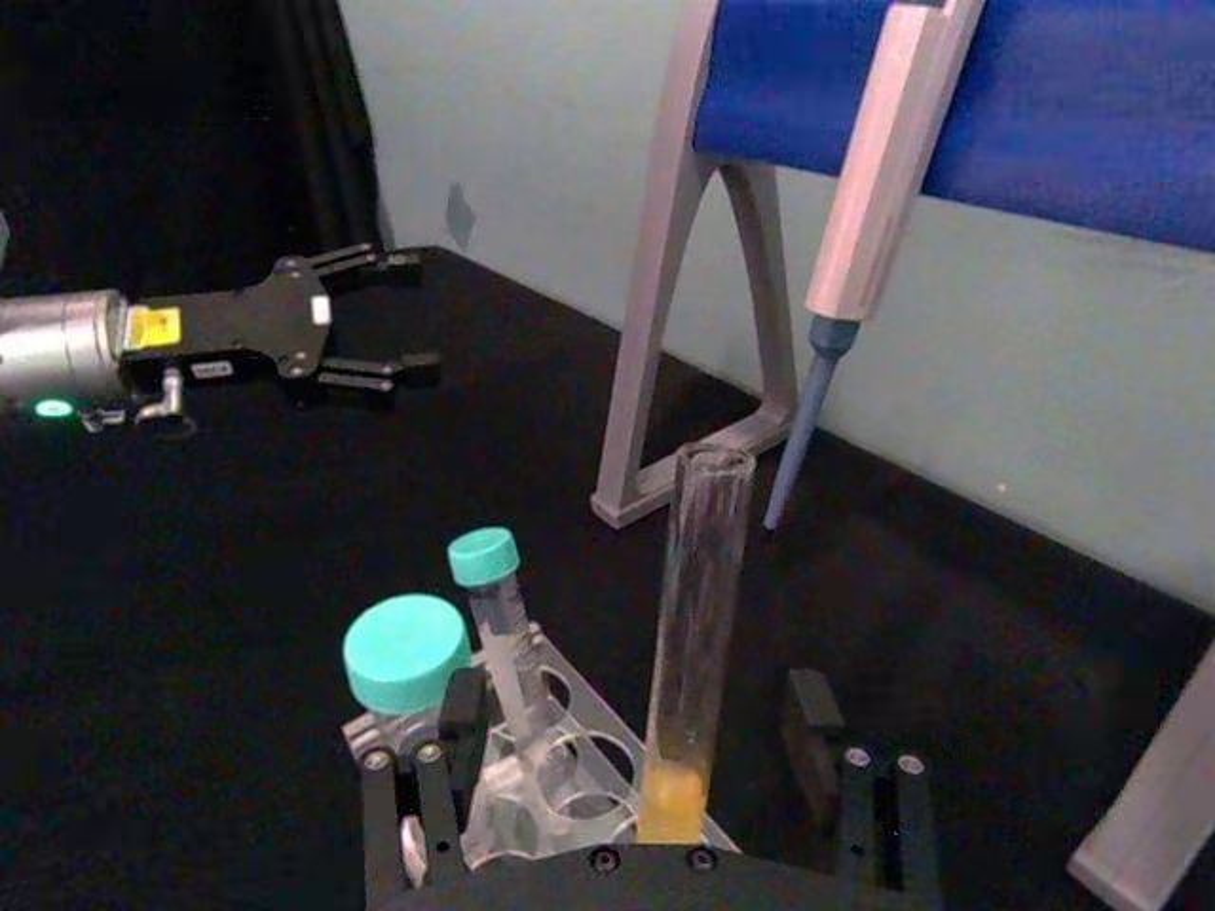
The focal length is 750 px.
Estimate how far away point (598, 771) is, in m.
0.27
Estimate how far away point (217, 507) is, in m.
0.47
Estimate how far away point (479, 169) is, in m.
0.76
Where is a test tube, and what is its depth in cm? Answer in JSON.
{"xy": [693, 610], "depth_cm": 17.6}
